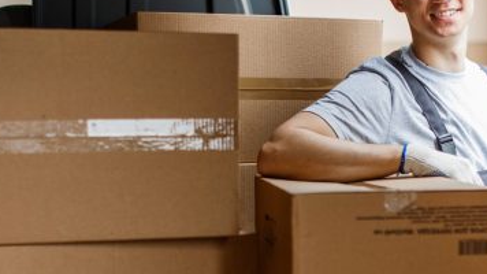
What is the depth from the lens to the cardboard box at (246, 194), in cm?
246.5
